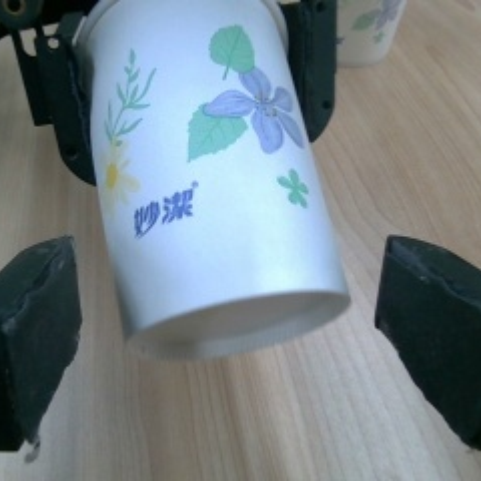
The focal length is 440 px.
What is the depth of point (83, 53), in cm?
11.5
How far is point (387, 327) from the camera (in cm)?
9.4
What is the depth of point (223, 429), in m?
0.180
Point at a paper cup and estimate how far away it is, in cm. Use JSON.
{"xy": [219, 229], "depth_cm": 8.9}
